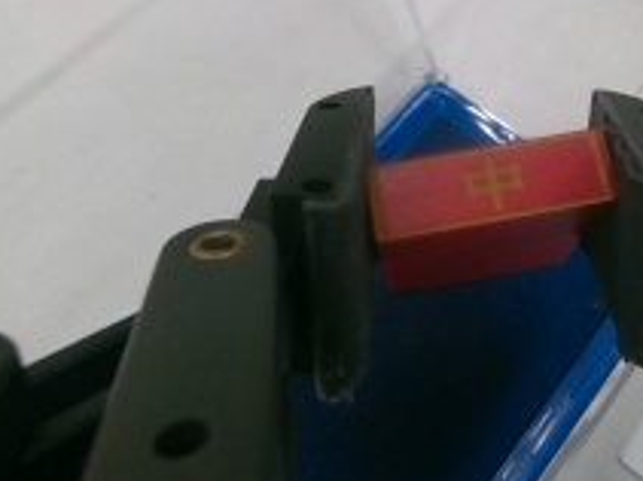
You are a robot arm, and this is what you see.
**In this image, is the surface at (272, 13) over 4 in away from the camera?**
yes

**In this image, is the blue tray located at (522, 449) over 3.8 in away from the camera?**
yes

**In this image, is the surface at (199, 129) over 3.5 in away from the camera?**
yes

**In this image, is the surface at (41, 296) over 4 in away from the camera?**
yes

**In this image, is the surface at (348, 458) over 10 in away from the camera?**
no

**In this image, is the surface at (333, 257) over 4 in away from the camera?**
no

